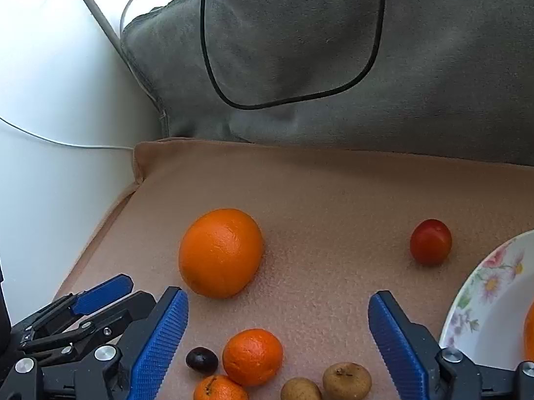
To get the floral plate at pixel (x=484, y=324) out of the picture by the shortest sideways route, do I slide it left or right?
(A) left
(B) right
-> (B) right
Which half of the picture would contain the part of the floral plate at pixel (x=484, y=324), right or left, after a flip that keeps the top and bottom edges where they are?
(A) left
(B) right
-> (A) left
